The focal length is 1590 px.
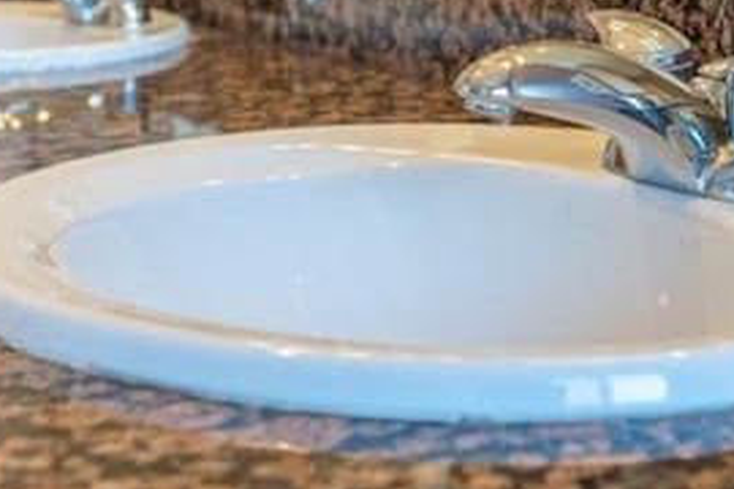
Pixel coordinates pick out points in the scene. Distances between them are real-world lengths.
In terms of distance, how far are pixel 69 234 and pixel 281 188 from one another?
170mm

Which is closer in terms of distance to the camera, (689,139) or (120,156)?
(689,139)

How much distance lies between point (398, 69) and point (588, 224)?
59 centimetres

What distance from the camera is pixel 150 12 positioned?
1.80 m

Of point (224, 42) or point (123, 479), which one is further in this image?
point (224, 42)

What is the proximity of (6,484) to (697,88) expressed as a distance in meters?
0.48

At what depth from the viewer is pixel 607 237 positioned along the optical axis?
34.6 inches

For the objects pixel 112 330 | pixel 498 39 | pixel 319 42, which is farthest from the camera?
pixel 319 42

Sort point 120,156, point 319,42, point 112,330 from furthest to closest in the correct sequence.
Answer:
point 319,42, point 120,156, point 112,330

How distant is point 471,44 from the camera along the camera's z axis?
53.1 inches

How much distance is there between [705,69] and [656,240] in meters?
0.10

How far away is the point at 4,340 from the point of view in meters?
0.64

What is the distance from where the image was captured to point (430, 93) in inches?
51.7

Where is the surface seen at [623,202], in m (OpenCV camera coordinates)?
(0.14, -0.02, 0.86)

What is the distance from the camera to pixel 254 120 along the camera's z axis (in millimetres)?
1197

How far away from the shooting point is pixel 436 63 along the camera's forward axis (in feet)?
4.60

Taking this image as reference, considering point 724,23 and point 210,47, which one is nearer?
point 724,23

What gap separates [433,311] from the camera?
3.10ft

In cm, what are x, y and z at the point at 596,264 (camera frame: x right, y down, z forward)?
(13, 1, 89)

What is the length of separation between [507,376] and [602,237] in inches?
14.0

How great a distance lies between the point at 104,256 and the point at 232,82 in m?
0.58

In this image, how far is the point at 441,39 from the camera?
4.57 ft

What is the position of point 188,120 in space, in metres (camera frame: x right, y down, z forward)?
(-0.13, -0.09, 1.21)
